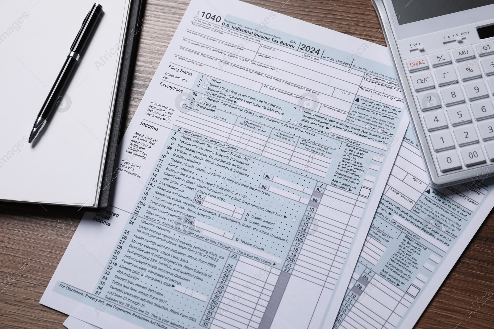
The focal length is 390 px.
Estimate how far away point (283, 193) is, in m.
0.33
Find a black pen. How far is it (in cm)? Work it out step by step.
Pixel: (66, 68)
Edge pixels: (30, 142), (99, 4)
Span in the image = √((99 − 30)² + (142 − 4)²) = 154 px
Actual span ≈ 13.3 cm
Distance = focal length × actual span / span in the image = 390 × 13.3 / 154 = 33.7 cm
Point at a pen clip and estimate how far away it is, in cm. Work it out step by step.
Pixel: (81, 29)
Edge pixels: (70, 50), (93, 6)
Span in the image = √((93 − 70)² + (50 − 6)²) = 50 px
Actual span ≈ 4.3 cm
Distance = focal length × actual span / span in the image = 390 × 4.3 / 50 = 33.5 cm
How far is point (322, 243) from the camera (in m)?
0.32
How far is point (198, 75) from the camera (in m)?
0.35
